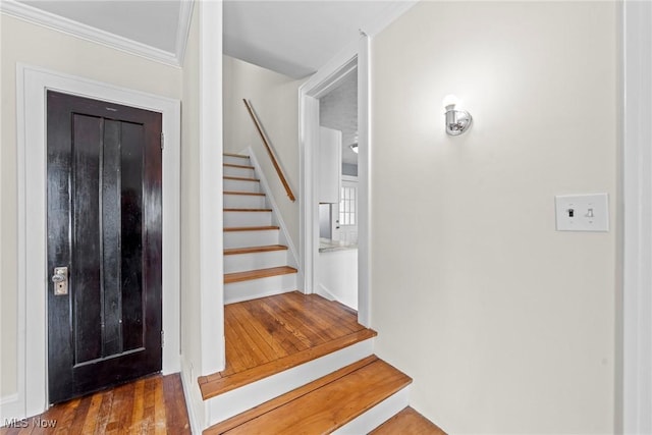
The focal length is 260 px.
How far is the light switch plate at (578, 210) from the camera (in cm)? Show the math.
Edges: (555, 212), (609, 212)
True span ≈ 18.0 cm
Span in the image = 609 − 555 = 54 px
Depth = focal length × true span ÷ span in the image = 260 × 18.0 ÷ 54 = 86.7 cm
